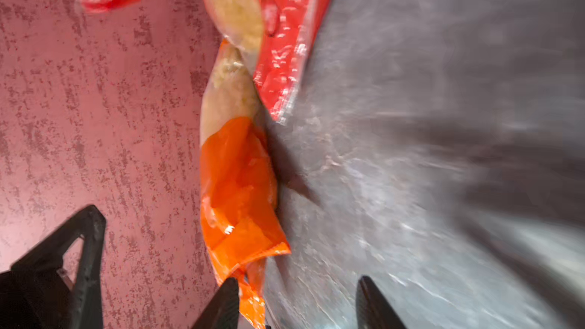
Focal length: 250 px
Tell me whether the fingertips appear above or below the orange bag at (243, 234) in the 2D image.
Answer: Below.
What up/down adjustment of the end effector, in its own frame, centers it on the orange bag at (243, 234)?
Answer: Down by 62 mm.
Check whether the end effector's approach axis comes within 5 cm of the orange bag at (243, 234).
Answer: No.
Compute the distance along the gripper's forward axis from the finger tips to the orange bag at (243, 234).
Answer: Roughly 91 mm.
